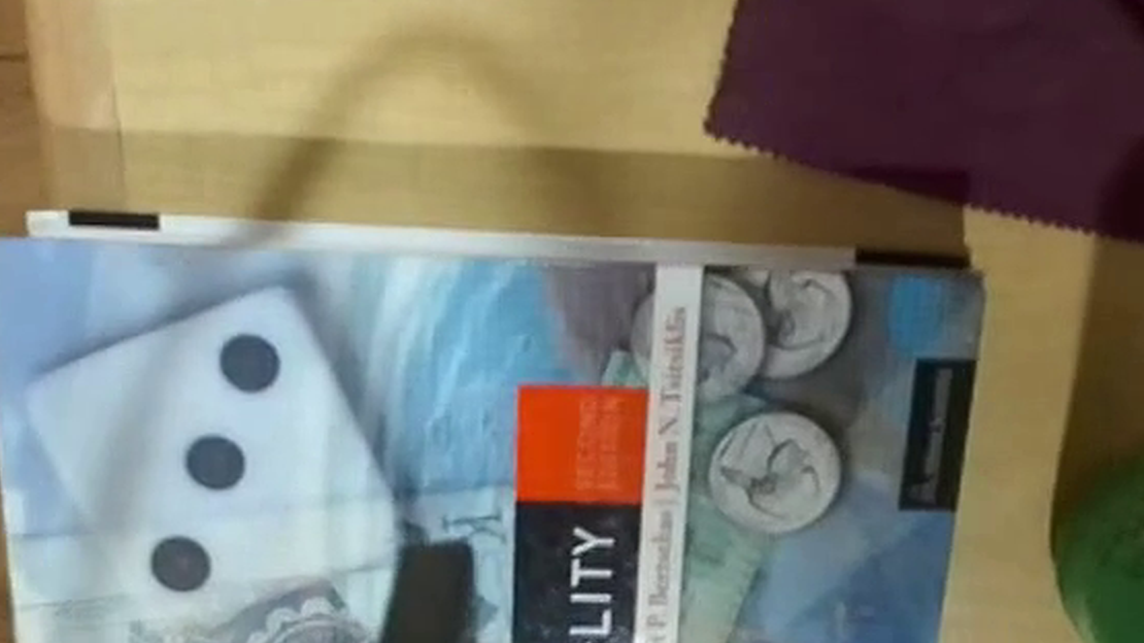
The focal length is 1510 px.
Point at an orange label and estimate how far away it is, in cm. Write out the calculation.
Location: (576, 417)
Edge pixels: (516, 443), (643, 447)
Span in the image = √((643 - 516)² + (447 - 443)²) = 127 px
Actual span ≈ 3.2 cm
Distance = focal length · actual span / span in the image = 1510 · 3.2 / 127 = 38.0 cm
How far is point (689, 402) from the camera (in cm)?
37.0
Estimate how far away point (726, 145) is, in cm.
37.7
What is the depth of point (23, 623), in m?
0.39
